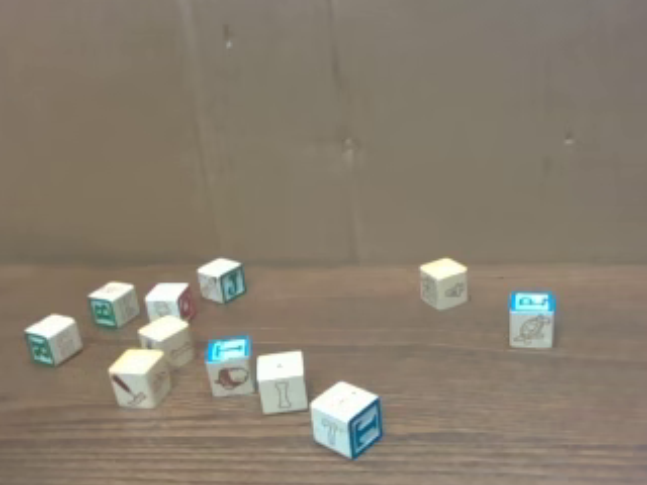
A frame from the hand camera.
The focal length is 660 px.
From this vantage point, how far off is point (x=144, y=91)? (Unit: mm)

654

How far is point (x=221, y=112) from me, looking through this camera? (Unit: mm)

637

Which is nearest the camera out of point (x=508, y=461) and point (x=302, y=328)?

point (x=508, y=461)

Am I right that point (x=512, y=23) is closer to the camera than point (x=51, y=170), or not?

Yes

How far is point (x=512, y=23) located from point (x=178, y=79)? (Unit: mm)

306

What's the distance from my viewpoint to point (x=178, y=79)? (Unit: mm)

637

